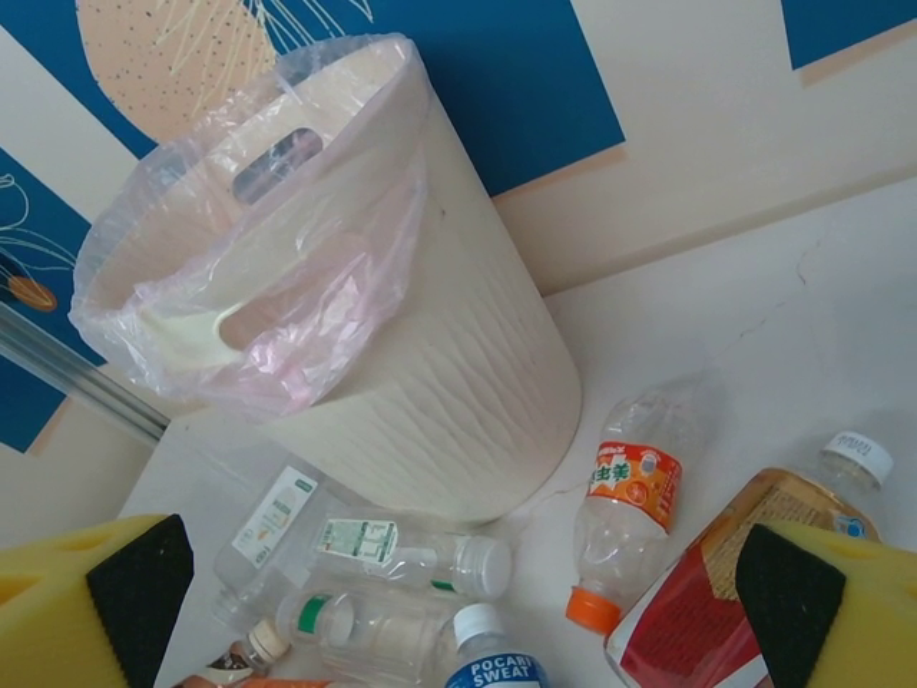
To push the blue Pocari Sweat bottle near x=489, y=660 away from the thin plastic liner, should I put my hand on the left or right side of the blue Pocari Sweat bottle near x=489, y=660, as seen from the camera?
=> Left.
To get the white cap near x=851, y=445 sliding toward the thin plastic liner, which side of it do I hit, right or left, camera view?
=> Right.
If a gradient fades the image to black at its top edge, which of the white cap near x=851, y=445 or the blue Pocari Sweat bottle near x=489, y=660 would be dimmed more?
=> The white cap.
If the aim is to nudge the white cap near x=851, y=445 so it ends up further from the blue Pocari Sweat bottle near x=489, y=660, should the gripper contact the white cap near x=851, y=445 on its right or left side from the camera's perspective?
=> Left.
